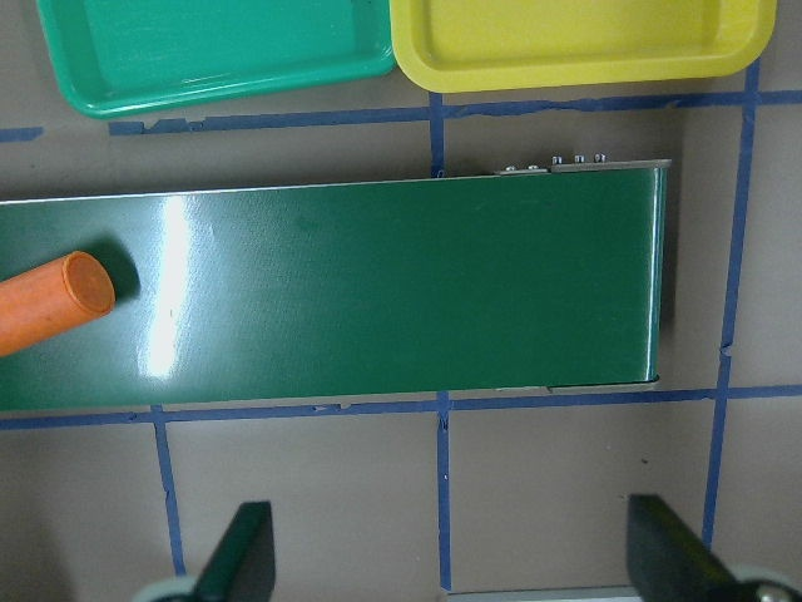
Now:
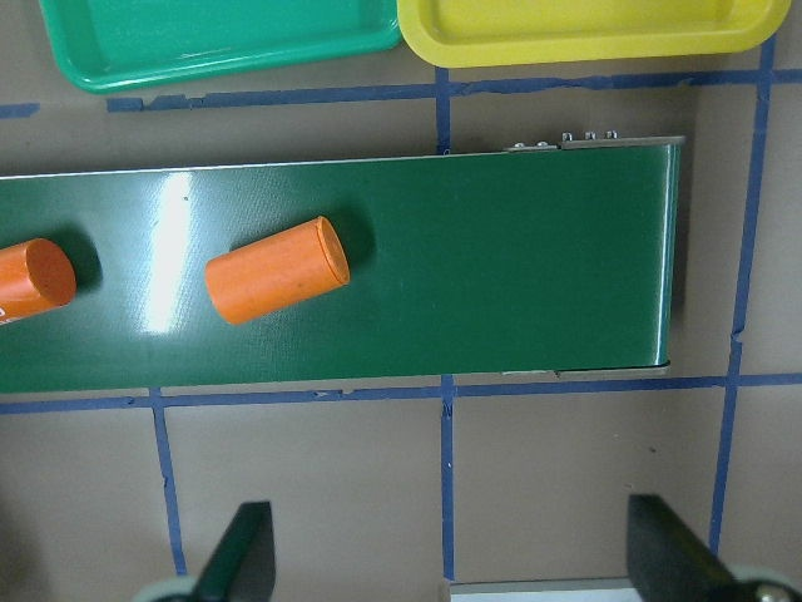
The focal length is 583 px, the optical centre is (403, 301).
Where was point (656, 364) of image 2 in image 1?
[645, 379]
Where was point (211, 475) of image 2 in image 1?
[211, 489]
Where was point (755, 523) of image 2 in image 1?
[745, 532]
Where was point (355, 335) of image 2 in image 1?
[352, 353]
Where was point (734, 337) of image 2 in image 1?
[723, 351]
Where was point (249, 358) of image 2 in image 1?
[249, 375]
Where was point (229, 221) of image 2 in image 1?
[232, 244]
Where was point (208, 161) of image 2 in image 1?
[209, 184]
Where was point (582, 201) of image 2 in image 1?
[572, 222]
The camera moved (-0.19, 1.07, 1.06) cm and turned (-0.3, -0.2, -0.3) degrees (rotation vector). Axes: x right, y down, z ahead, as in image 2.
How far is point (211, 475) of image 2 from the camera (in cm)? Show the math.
Match in image 1: (211, 489)
Lens distortion: small
Without the rotation = (211, 489) rotated by (0.3, 0.2, 0.3) degrees = (213, 484)
Disparity in y = 484 - 475 = 9 px, too small to triangulate
Estimated depth ≈ 51.4 cm
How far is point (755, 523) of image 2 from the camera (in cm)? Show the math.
Match in image 1: (745, 532)
Lens distortion: small
Without the rotation = (745, 532) rotated by (0.3, 0.2, 0.3) degrees = (746, 531)
Disparity in x = 746 - 755 = -9 px, too small to triangulate
Estimated depth ≈ 52.7 cm
